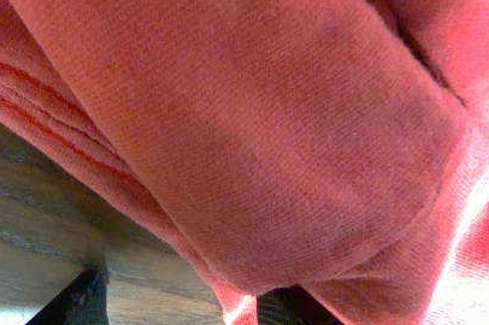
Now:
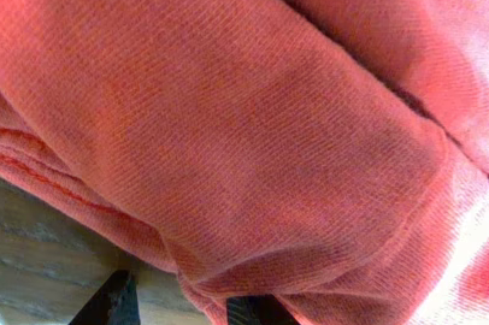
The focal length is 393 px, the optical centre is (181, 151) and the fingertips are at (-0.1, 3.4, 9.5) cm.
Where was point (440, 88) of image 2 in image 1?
[470, 39]
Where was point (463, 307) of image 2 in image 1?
[459, 274]
